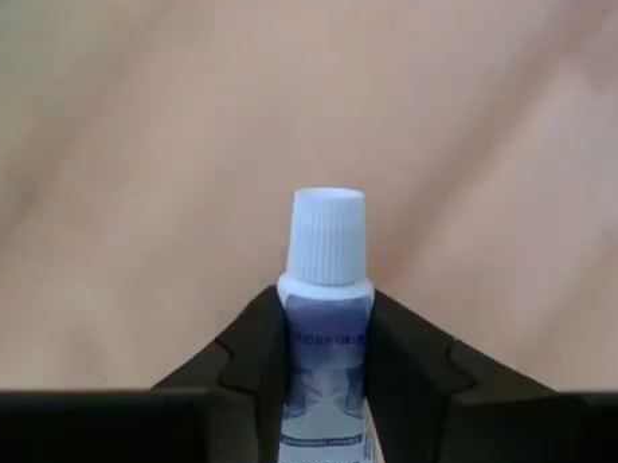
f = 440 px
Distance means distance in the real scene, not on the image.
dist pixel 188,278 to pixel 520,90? 13.0 cm
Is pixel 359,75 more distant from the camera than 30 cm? no
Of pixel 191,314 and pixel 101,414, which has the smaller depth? pixel 101,414
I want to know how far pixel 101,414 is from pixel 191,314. 12.3 cm
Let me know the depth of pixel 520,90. 14.9 cm
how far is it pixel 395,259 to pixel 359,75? 6.4 cm
